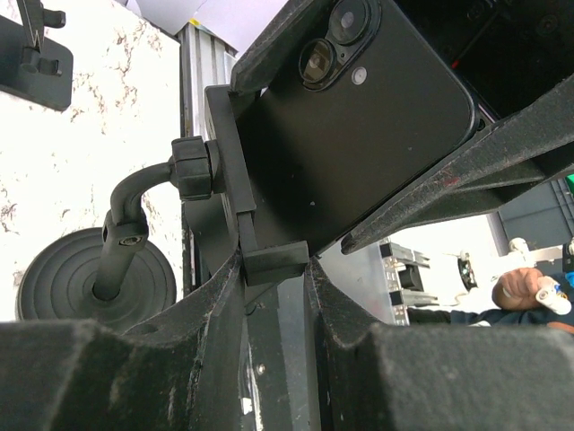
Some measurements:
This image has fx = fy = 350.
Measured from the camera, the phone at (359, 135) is 124mm away.
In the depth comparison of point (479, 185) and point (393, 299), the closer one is point (479, 185).
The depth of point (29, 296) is 255mm.
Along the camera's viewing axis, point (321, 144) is 134mm out.
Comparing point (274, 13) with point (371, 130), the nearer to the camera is point (371, 130).
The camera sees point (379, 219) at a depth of 113mm.
